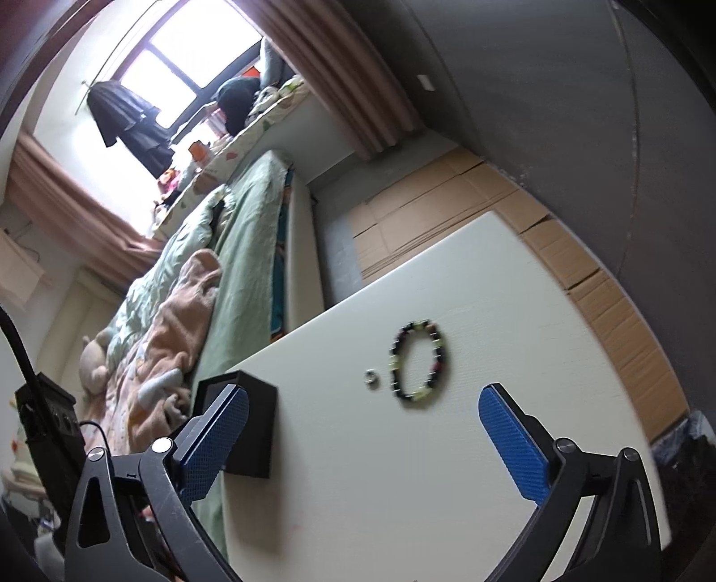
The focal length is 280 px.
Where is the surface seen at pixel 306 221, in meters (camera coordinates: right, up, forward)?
(-0.247, 0.388, 1.170)

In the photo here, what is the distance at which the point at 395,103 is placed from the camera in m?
1.205

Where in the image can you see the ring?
(370, 378)

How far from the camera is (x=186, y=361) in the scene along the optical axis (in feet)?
1.518

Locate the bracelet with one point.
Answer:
[419, 365]

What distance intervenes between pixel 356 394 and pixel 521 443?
0.196 metres

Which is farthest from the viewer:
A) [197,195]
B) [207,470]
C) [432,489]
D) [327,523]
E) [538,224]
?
[197,195]

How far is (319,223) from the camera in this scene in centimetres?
143.6

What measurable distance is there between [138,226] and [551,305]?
237.9cm

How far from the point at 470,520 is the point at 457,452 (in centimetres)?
5.6

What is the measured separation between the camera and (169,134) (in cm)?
151.7

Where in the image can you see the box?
(251, 425)

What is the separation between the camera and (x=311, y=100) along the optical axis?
120.6 centimetres

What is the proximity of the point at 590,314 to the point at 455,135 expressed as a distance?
1027mm

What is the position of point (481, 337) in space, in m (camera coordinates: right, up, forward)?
(0.097, -0.024, 0.210)

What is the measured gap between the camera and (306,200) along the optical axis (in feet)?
4.369

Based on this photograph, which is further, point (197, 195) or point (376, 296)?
point (197, 195)

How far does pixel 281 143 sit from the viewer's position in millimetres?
1367

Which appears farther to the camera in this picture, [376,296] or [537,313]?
[376,296]

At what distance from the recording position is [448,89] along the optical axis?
0.774 m
